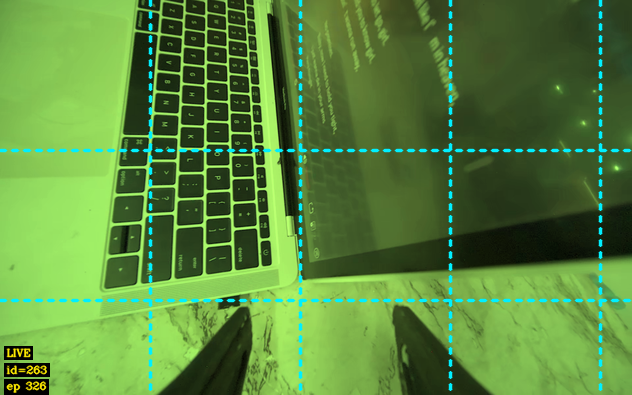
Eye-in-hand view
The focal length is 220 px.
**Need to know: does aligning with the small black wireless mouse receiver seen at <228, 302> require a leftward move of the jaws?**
yes

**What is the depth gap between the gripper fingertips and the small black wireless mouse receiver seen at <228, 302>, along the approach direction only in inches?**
approx. 1.8 inches

